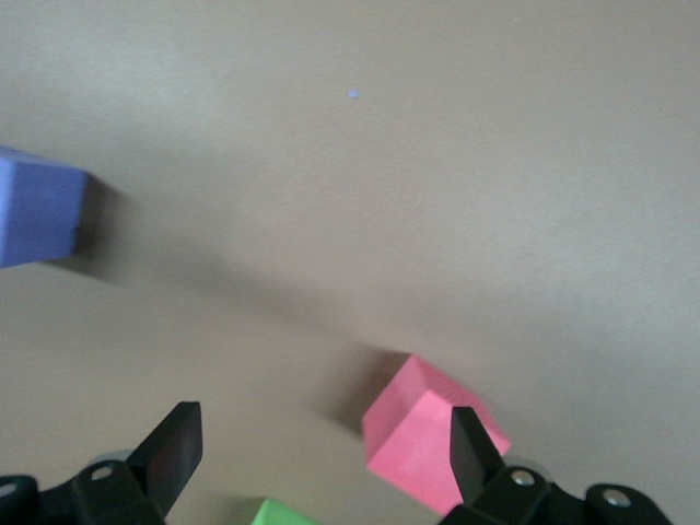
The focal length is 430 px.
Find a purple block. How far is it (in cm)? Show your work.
Pixel: (42, 190)
Opposite edges: (43, 159), (43, 259)
Size in pixels = 259 - 159 = 100 px
Real size ~ 6.0 cm
Distance from the camera = focal length * real size / size in pixels = 430 * 6.0 / 100 = 25.8 cm
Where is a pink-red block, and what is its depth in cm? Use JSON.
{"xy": [407, 421], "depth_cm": 23.8}
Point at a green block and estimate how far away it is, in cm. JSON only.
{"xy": [276, 509], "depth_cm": 30.5}
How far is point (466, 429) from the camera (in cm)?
13.0
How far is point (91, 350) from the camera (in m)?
0.293
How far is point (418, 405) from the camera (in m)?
0.236
